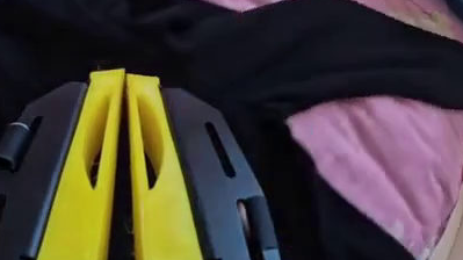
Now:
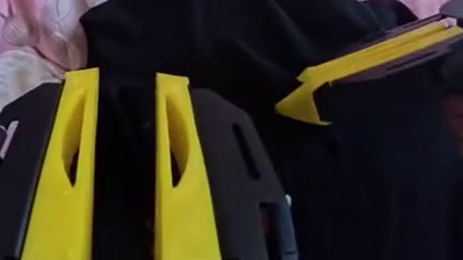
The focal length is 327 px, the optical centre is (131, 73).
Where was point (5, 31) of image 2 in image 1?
out of view
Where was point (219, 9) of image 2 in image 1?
out of view
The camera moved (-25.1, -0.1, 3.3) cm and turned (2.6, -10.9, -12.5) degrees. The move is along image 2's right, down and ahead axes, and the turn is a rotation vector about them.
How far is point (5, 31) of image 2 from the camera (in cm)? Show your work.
In image 1: out of view, so can't triangulate
Depth ≈ 29.4 cm
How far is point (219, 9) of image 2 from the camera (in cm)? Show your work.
In image 1: out of view, so can't triangulate
Depth ≈ 30.7 cm
